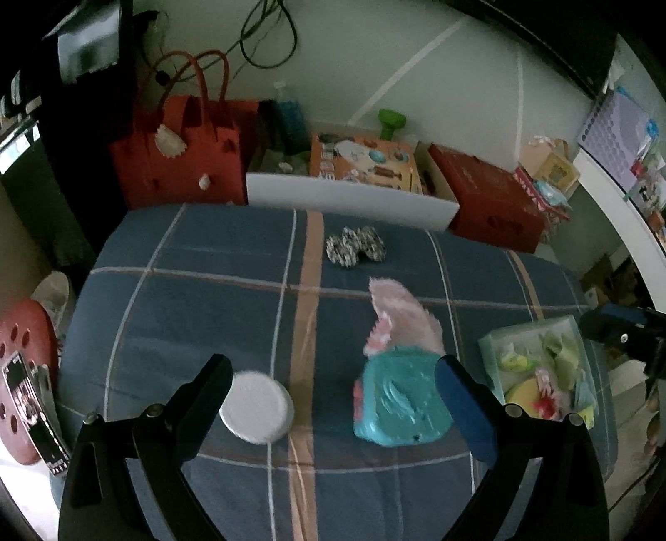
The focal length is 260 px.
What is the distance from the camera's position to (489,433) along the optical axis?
5.9 cm

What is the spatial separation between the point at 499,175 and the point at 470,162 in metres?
0.120

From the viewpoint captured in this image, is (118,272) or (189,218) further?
(189,218)

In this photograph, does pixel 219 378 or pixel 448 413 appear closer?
pixel 219 378

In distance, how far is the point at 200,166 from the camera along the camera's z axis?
0.378 m

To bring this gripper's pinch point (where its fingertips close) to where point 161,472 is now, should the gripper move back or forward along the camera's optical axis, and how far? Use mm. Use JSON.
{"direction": "back", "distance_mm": 89}

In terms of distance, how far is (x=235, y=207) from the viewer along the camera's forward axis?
0.397 metres

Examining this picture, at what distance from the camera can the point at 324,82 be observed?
48.8 cm

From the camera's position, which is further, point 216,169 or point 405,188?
point 405,188

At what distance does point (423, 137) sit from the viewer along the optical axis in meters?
0.614

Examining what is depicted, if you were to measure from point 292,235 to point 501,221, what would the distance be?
51.9 cm

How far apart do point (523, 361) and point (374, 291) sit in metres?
0.235

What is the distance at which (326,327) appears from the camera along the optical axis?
303mm

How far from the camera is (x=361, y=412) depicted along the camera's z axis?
200mm

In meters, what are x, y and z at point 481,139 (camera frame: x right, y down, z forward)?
(0.459, -0.452, 0.593)

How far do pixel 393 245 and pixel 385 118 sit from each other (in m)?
0.381

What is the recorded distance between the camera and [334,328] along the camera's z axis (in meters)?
0.303

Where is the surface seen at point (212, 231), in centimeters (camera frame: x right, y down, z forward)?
(-18.3, -8.4, 35.4)

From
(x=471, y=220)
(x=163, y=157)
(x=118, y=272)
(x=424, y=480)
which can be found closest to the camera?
(x=424, y=480)

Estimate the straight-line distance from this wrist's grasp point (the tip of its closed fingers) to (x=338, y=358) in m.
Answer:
0.161

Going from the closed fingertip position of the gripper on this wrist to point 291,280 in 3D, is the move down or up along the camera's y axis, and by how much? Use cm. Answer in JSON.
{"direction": "up", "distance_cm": 4.2}

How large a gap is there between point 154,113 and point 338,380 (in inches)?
21.37

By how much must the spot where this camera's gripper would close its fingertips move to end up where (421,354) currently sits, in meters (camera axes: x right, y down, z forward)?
(0.080, 0.026, 0.083)

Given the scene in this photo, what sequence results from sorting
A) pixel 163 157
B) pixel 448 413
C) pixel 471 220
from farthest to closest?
pixel 471 220
pixel 163 157
pixel 448 413

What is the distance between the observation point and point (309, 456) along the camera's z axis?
0.220 meters

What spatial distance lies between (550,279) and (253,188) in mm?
680

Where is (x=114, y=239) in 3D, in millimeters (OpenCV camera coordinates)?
(-373, -81, 317)
